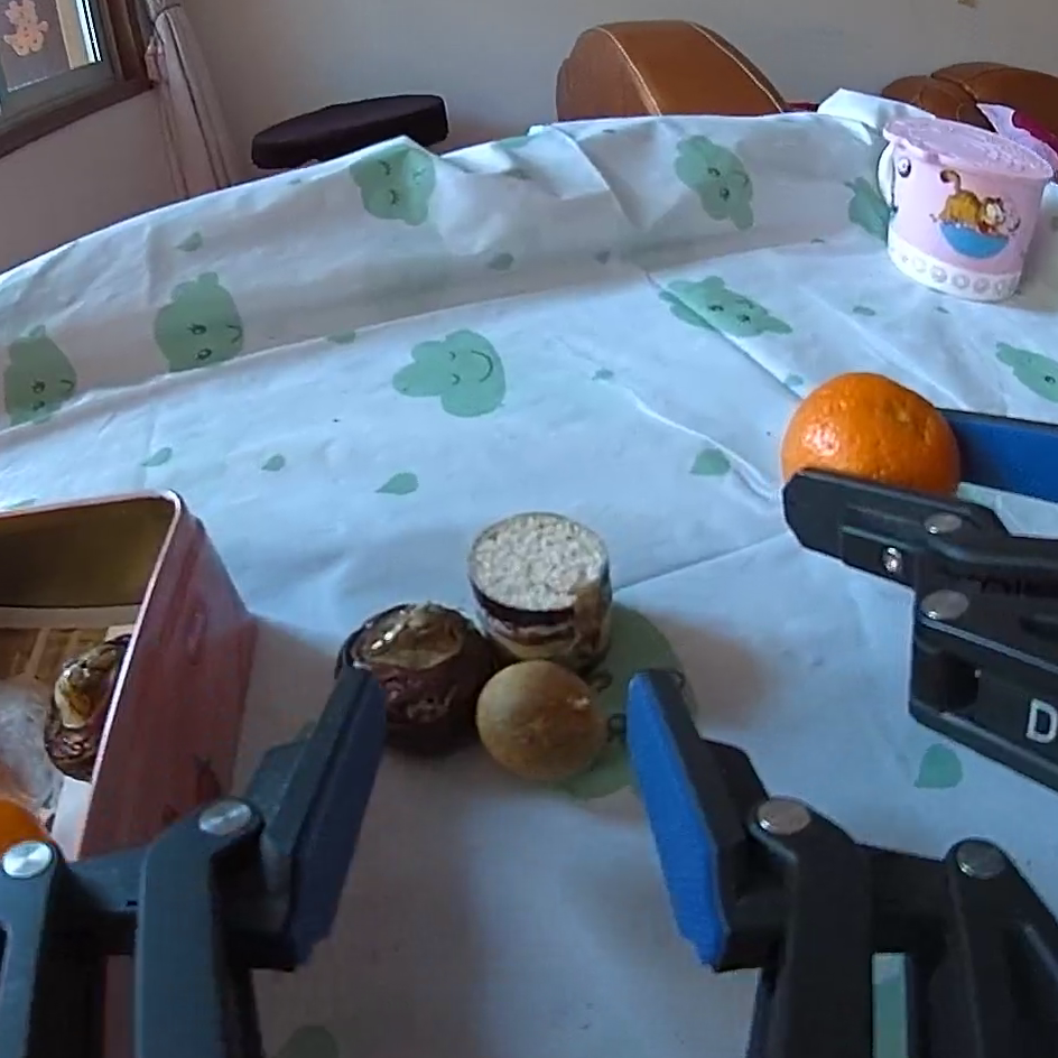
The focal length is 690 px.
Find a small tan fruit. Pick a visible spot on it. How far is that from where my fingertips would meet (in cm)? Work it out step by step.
Where the fingertips would meet: at (502, 692), depth ~ 13.1 cm
Small tan fruit: at (540, 717), depth ~ 13.3 cm
Ahead = object depth - fingertip depth = 13.3 - 13.1 = 0.2 cm
Right of the fingertips ~ 0.8 cm
Down from the fingertips ~ 0.6 cm
Distance = sqrt(ahead**2 + right**2 + down**2) = sqrt(0.2**2 + 0.8**2 + 0.6**2) = 1.0 cm
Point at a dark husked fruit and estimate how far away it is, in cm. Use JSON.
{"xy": [425, 673], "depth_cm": 14.4}
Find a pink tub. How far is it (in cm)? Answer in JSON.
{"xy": [963, 213], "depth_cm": 27.0}
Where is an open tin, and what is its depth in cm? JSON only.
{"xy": [165, 633], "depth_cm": 13.1}
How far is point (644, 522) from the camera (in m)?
0.197
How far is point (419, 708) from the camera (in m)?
0.140
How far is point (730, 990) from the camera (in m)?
0.103
